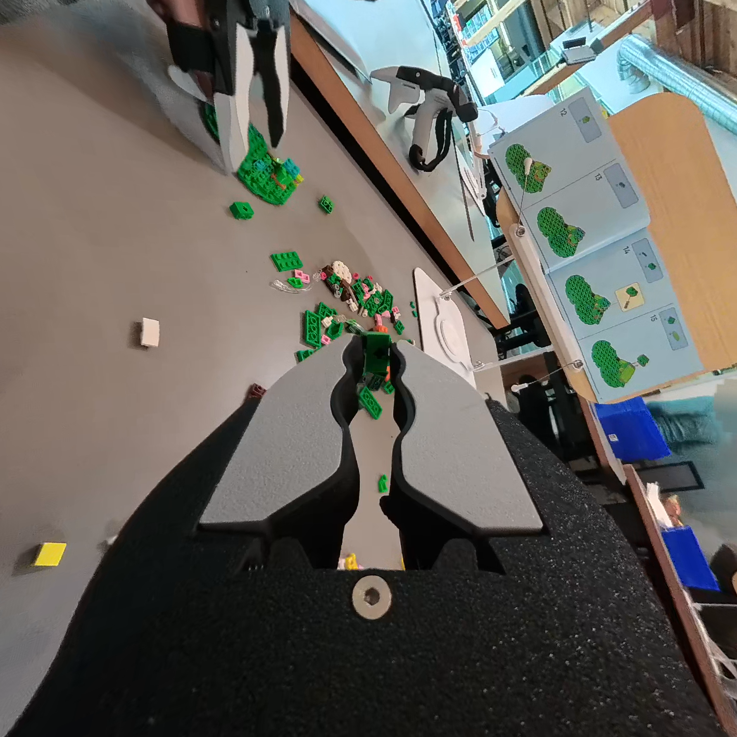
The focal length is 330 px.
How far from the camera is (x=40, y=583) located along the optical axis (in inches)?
5.26

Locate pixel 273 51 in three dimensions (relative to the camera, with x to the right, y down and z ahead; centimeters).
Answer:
(-7.7, -26.2, 27.6)

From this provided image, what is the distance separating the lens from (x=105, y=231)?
196 mm

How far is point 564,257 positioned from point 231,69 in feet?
1.31

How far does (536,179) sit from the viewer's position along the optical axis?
1.391 feet

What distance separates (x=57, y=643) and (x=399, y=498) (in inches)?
6.32

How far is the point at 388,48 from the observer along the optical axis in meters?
0.75

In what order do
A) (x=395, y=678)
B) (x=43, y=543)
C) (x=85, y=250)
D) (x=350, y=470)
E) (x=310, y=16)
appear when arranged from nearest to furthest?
(x=395, y=678)
(x=350, y=470)
(x=43, y=543)
(x=85, y=250)
(x=310, y=16)

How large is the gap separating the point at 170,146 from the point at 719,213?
580 millimetres

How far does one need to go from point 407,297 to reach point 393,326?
8.5cm

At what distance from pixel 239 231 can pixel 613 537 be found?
0.992 feet

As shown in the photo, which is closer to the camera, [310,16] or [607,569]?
[607,569]

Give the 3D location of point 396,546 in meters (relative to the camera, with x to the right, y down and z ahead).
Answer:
(0.026, 0.159, 0.296)

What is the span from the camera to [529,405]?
2.19 meters

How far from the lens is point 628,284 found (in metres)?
0.42

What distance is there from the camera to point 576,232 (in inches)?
16.25

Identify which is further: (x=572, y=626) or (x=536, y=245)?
(x=536, y=245)

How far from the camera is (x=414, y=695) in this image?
0.133 feet

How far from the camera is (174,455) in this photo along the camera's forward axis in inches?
7.29

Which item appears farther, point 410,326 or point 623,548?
point 410,326

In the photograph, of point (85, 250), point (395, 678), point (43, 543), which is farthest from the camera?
point (85, 250)

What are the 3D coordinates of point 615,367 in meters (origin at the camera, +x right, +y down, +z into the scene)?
(0.333, -0.002, 0.439)

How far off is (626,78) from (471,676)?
24.757 ft
